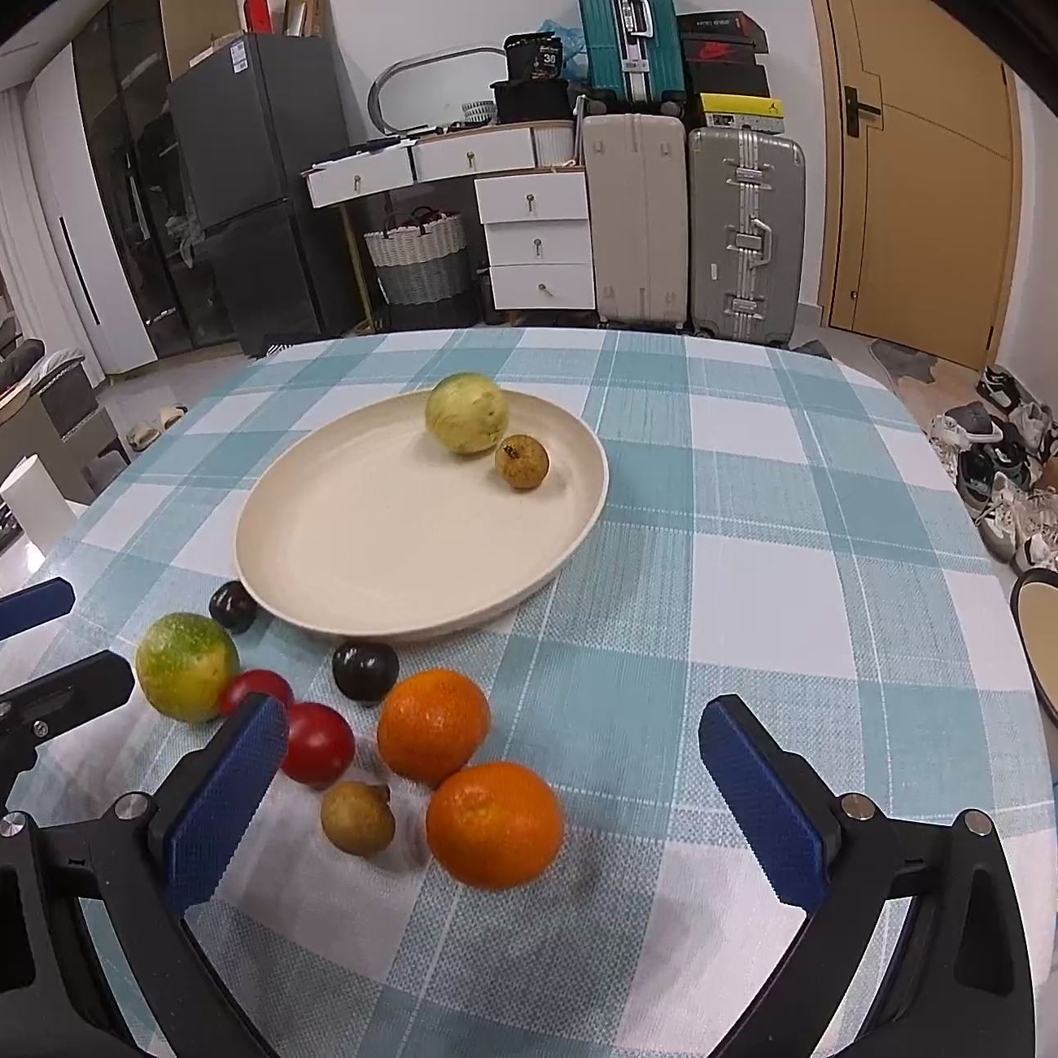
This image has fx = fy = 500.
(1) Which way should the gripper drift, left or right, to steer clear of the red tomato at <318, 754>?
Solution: right
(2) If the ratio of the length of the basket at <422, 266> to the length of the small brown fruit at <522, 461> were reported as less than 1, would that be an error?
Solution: yes
